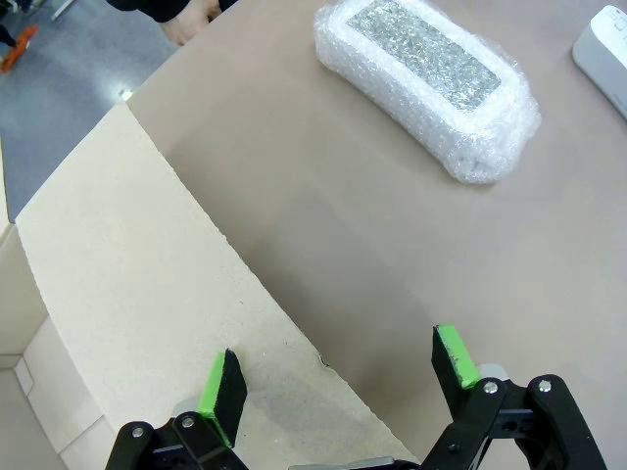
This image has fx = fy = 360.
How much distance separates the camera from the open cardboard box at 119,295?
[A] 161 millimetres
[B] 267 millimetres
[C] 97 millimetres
A
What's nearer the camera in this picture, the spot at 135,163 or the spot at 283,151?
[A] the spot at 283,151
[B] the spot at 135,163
B
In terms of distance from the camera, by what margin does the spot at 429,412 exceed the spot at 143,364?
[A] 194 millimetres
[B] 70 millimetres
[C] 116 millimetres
B
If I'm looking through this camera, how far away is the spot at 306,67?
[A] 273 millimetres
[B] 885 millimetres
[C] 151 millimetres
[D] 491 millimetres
A
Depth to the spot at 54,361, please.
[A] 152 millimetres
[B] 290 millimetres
B
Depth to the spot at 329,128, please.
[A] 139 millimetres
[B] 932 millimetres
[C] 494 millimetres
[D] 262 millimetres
D
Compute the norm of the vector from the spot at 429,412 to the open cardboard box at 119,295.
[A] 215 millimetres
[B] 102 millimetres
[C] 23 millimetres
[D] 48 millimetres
A
